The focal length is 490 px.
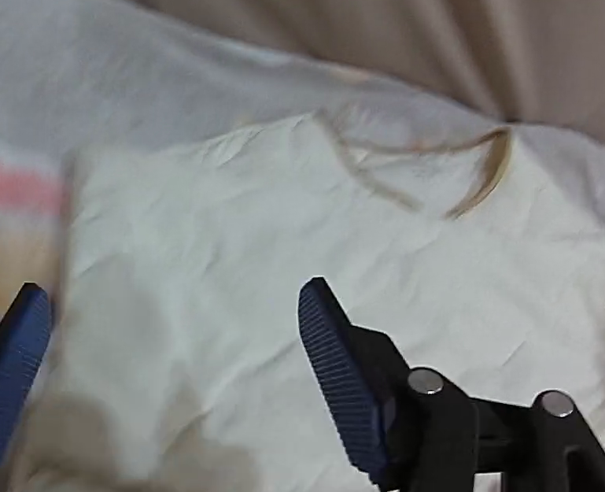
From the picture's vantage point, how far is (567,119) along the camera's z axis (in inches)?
22.81

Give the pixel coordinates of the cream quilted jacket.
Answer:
(331, 279)

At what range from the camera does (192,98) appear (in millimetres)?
395

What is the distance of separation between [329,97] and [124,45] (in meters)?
0.200

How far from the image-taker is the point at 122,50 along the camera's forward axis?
36.7cm

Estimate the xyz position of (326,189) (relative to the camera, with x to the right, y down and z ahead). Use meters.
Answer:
(0.017, -0.040, 0.353)

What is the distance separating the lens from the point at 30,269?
0.851ft

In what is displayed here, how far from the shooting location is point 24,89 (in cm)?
30.7

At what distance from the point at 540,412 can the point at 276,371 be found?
0.636 feet

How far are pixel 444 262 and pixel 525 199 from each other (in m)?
0.137

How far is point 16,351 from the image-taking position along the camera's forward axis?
0.084 metres

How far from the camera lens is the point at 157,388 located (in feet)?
0.756

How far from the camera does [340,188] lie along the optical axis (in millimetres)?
358

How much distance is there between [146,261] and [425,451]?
0.738ft

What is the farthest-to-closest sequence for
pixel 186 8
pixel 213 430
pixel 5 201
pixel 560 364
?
pixel 186 8
pixel 560 364
pixel 5 201
pixel 213 430

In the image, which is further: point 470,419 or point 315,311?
point 315,311

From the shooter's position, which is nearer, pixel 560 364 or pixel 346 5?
pixel 560 364

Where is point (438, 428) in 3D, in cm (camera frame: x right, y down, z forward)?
(2.4, 3.1, 7.7)
